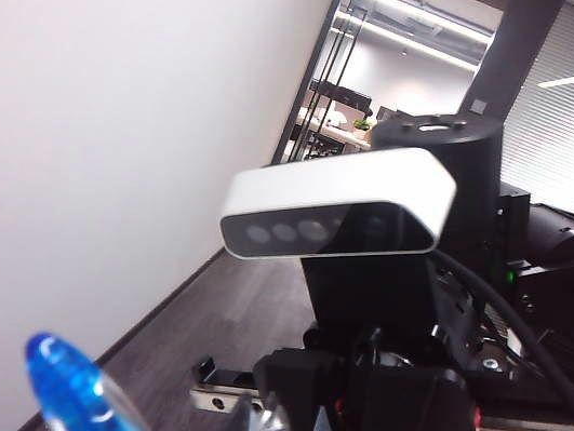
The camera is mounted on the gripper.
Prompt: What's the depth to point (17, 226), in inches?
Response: 38.1

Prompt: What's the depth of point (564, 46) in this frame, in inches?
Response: 103.1

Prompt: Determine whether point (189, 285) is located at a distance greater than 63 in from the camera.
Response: yes

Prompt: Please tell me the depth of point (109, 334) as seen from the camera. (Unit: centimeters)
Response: 166.8

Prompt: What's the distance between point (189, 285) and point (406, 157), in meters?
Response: 2.401

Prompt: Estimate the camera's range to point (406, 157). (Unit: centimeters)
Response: 14.8

